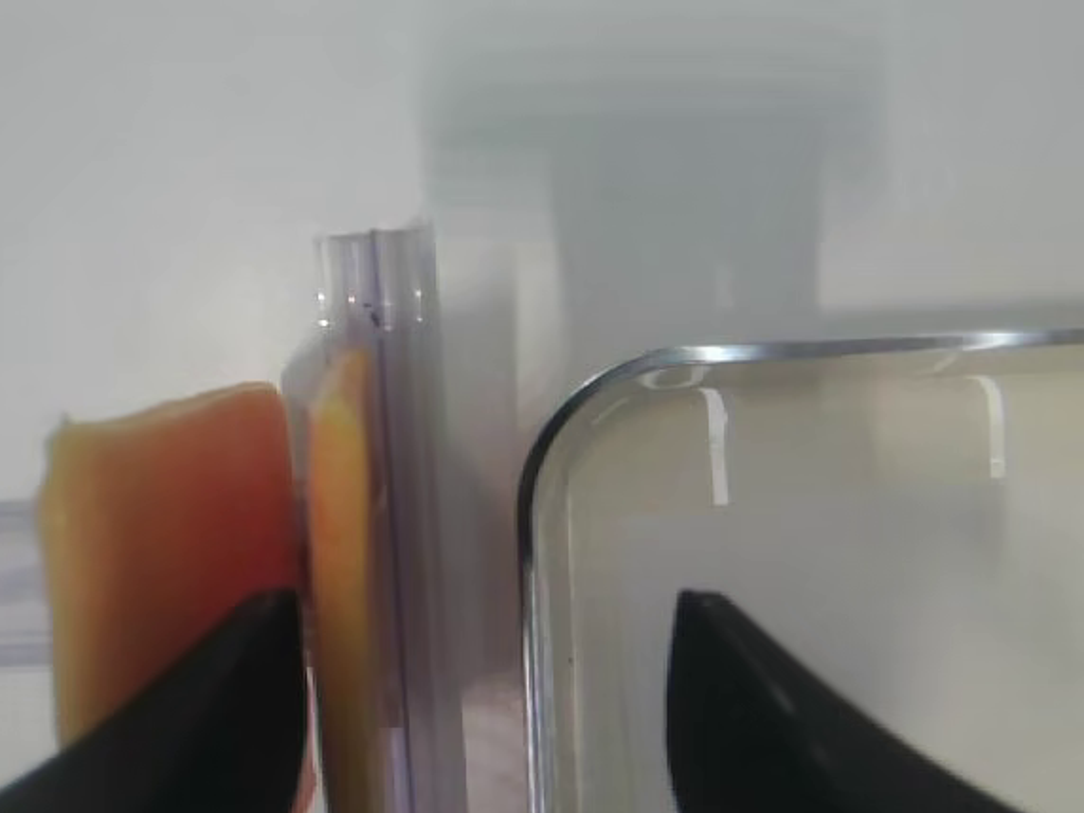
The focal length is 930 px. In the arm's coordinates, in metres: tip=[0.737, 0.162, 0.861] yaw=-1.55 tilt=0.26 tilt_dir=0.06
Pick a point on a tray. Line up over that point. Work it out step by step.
Tray: pixel (880, 493)
Going straight down, the gripper lands at: (485, 510)
Gap right in the picture: about 0.079 m
Gap up in the picture: about 0.003 m
Picture right, in the arm's axes = (cos(yaw), sin(yaw)) = (cos(-1.55), sin(-1.55)) = (0.021, -1.000)
Picture up, in the arm's axes = (-sin(yaw), cos(yaw)) = (1.000, 0.021)
Move = gap right * picture right + gap up * picture up = 0.079 * (0.021, -1.000) + 0.003 * (1.000, 0.021) = (0.005, -0.079) m
Goal = tip + move = (0.737, 0.162) + (0.005, -0.079) = (0.742, 0.083) m
Distance to move = sqrt(0.005^2 + (-0.079)^2) = 0.079 m
Lined up before moving (within 0.02 m)? 0.079 >= 0.02, so no
